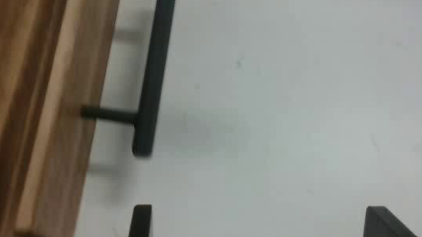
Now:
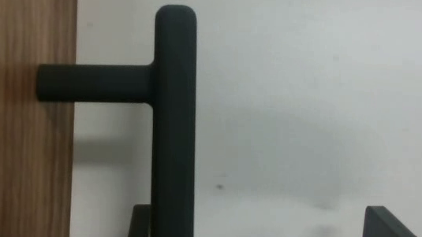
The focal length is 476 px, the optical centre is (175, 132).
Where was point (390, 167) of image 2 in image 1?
[334, 63]
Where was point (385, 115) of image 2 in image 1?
[333, 38]
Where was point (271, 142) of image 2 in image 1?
[271, 45]
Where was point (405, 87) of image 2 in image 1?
[345, 26]
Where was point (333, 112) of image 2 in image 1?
[305, 34]
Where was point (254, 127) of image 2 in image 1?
[262, 38]
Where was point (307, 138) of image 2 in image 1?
[290, 46]
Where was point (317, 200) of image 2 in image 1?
[293, 76]
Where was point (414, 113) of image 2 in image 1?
[349, 39]
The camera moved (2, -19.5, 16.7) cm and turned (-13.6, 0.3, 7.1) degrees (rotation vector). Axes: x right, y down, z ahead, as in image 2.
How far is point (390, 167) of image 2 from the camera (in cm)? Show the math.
Match in image 1: (334, 63)
Lens distortion: small
Without the rotation = (334, 63) rotated by (13.6, -0.3, -7.1) degrees = (325, -79)
Disparity in y = -79 − 167 = -246 px
Pixels from centre = -79 − 132 = -211 px
Depth = (focal length × move down − pixels from centre × move ahead) / disparity = (476 × (-19.5) − (-211) × 16.7) / (-246) = (-9282 − (-3523.7)) / (-246) = -5758.3 / (-246) = 23.4 cm
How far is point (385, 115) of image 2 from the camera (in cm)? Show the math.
Match in image 1: (333, 38)
Lens distortion: small
Without the rotation = (333, 38) rotated by (13.6, -0.3, -7.1) degrees = (322, -108)
Disparity in y = -108 − 115 = -223 px
Pixels from centre = -108 − 132 = -240 px
Depth = (focal length × move down − pixels from centre × move ahead) / disparity = (476 × (-19.5) − (-240) × 16.7) / (-223) = (-9282 − (-4008)) / (-223) = -5274 / (-223) = 23.7 cm
